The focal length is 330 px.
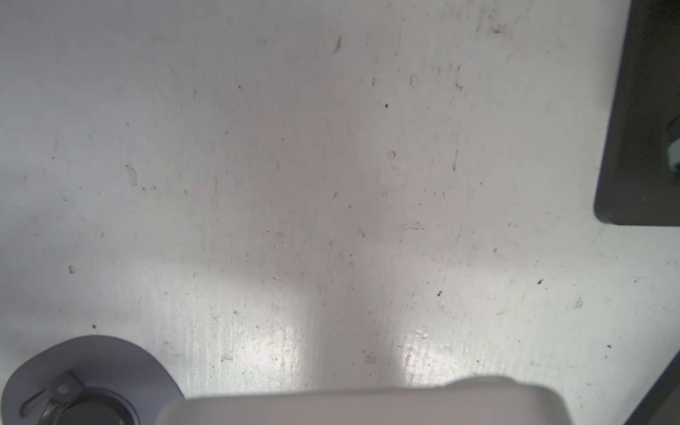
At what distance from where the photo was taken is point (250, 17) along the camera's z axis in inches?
5.87

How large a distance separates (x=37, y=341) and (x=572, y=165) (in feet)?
0.875

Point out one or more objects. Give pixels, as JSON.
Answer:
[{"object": "phone", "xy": [356, 415]}]

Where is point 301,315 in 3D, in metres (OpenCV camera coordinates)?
(-0.018, 0.048, 0.158)

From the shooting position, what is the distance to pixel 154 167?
151mm

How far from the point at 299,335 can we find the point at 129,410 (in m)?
0.091

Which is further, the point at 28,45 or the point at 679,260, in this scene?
the point at 679,260

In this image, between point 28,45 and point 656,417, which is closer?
point 28,45

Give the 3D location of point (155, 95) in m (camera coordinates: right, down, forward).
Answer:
(-0.077, -0.044, 0.149)

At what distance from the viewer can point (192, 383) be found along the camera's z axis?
6.21 inches

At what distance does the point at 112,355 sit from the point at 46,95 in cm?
10.9

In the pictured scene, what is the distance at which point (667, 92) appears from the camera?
0.153m

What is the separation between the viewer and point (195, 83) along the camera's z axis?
5.88 inches

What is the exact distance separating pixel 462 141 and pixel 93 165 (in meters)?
0.164

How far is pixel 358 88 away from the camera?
153 millimetres

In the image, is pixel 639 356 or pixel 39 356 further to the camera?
pixel 639 356

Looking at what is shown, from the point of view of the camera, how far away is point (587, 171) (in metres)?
0.161

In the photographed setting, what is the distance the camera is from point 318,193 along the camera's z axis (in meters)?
0.155
